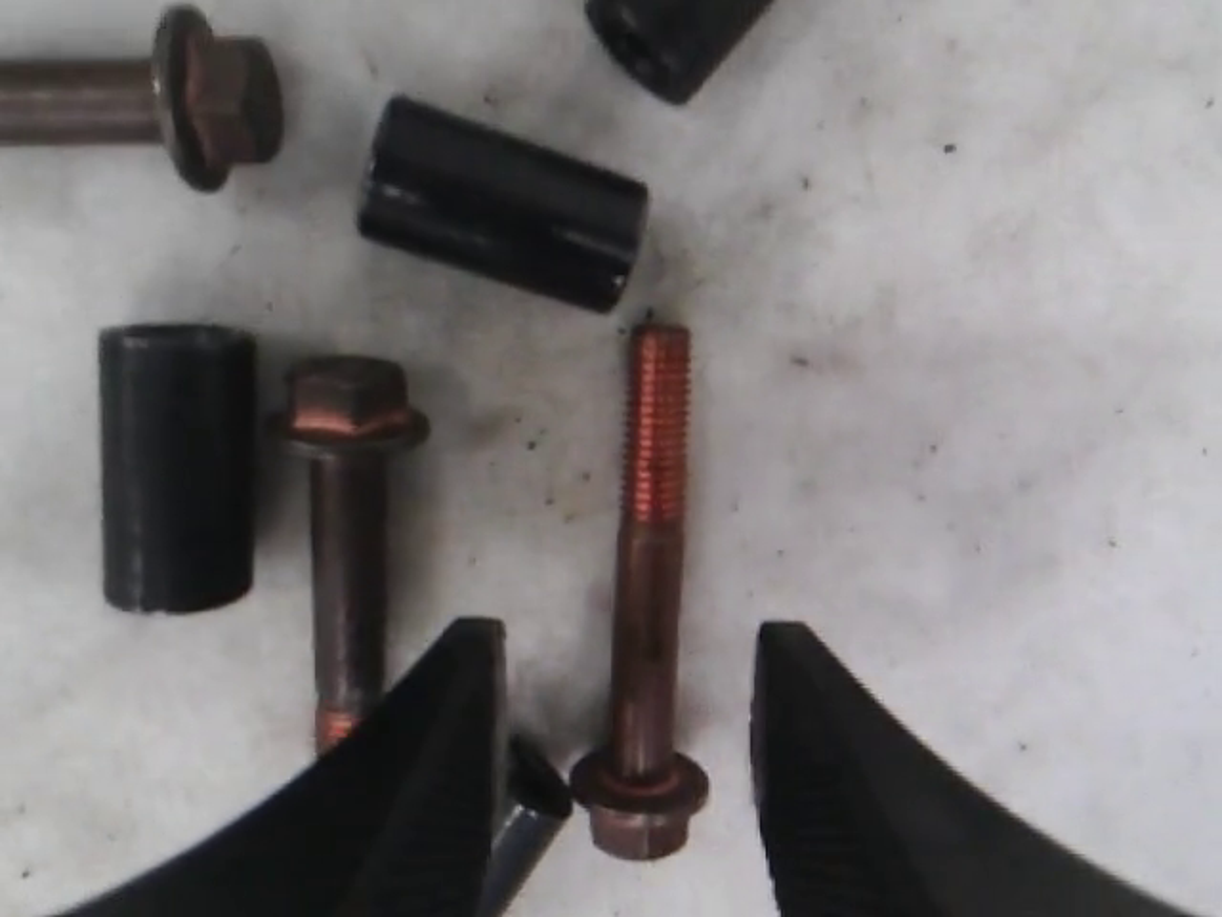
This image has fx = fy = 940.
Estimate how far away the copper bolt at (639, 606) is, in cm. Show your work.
True size ~ 7.6 cm
Endpoints: (639, 325), (639, 860)
Size in pixels = 860 - 325 = 535 px
Depth = focal length * true size / size in pixels = 940 * 7.6 / 535 = 13.4 cm
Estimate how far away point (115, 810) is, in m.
0.139
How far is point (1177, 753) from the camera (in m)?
0.164
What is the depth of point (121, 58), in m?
0.111
